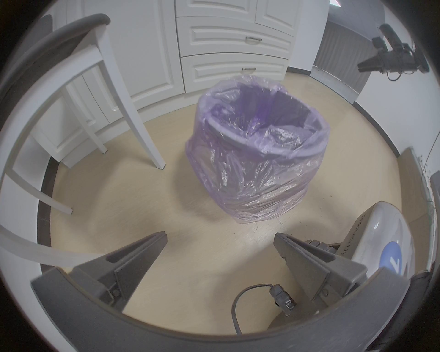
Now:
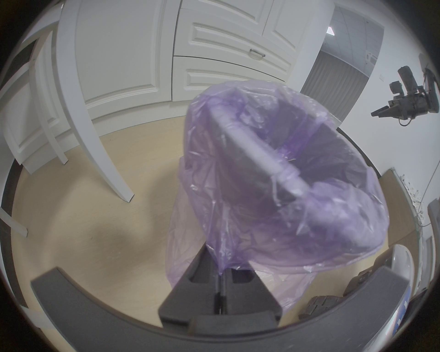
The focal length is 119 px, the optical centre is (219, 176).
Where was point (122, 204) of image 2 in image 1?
[158, 171]
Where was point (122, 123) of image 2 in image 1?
[148, 116]
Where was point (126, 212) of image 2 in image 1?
[161, 175]
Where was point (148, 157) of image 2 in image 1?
[173, 138]
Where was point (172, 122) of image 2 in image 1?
[188, 110]
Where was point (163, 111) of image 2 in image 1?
[179, 102]
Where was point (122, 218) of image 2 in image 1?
[159, 179]
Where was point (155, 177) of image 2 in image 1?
[180, 151]
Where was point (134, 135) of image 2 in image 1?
[159, 124]
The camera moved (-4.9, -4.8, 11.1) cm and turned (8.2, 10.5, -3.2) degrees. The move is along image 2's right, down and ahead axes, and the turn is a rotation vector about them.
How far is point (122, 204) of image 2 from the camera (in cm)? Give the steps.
Same point in image 1: (158, 171)
Lens distortion: too large to triangulate
Depth by eye ≈ 23.2 cm
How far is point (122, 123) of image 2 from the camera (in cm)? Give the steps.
Same point in image 1: (148, 116)
Lens distortion: too large to triangulate
Depth by eye ≈ 37.0 cm
